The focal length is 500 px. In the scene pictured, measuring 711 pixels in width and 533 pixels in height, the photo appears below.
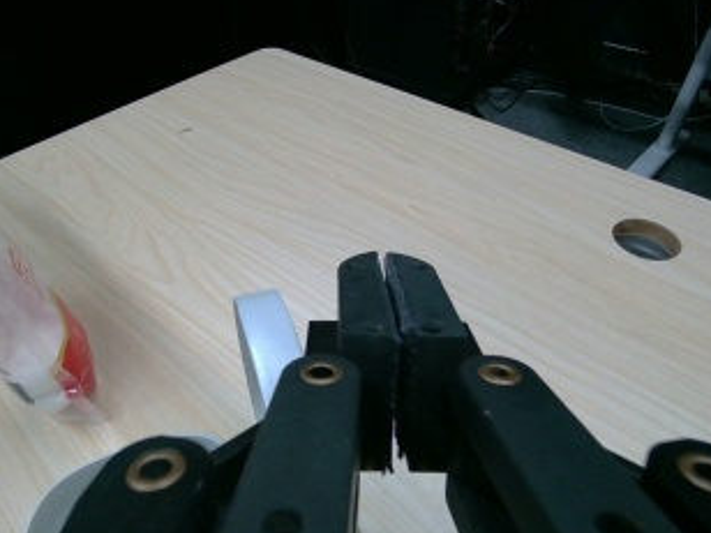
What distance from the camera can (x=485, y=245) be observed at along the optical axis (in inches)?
15.81

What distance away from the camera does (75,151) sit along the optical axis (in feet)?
1.70

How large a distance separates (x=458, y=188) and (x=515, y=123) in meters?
1.38

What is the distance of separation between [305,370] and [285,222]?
0.36 meters

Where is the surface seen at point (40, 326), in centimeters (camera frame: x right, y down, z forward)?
(-16.1, 3.1, 25.0)

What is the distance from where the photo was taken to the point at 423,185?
0.46 meters

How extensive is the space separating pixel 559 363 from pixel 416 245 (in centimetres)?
13.8

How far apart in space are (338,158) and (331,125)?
0.06 metres

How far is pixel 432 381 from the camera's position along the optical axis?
0.08m

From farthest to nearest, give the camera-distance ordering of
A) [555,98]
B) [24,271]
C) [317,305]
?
[555,98]
[317,305]
[24,271]

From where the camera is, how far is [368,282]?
0.10 meters

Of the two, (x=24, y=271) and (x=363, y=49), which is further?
(x=363, y=49)

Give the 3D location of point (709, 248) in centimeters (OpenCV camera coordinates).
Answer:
(27.4, -1.4, 39.5)

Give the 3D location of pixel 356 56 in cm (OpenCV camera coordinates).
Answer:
(0.3, -66.8, 158.5)

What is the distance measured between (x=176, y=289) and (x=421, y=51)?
140.6cm

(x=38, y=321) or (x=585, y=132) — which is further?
(x=585, y=132)

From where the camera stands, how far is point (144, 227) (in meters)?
0.43

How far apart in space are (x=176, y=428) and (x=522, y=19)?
76.60 inches

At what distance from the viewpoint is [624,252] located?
392 mm

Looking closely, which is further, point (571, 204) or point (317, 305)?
point (571, 204)

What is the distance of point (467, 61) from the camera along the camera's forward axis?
1.69m

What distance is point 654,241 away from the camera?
1.376ft

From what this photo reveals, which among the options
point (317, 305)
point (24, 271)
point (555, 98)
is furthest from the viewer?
point (555, 98)
